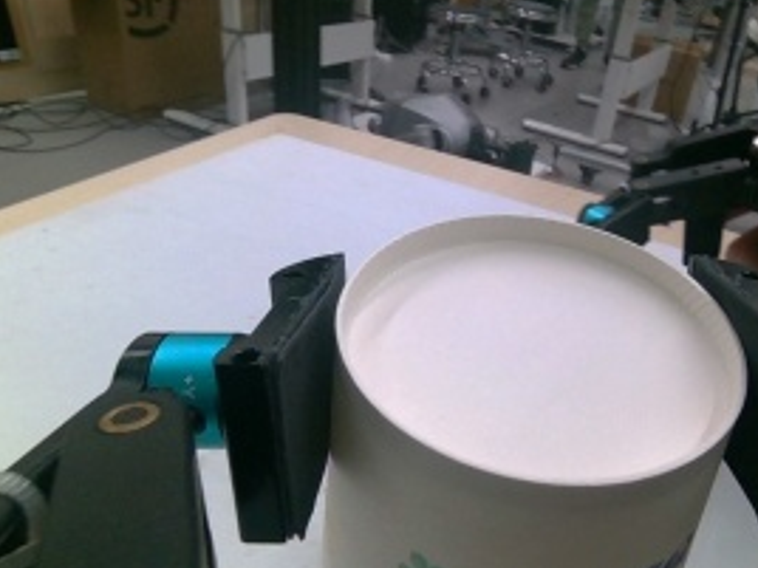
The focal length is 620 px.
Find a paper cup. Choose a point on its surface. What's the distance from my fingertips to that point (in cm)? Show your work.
Where the fingertips would meet: at (513, 333), depth ≈ 11.4 cm
Paper cup: at (541, 371), depth ≈ 8.7 cm
Forward = object depth − fingertip depth = 8.7 − 11.4 = -2.7 cm
Right of the fingertips ≈ 0.2 cm
Down from the fingertips ≈ 0.4 cm
Distance = √(forward² + right² + down²) = √((-2.7)² + 0.2² + 0.4²) = 2.7 cm
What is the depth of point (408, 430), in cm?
7.4
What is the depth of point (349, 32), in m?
2.468
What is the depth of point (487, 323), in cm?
9.3
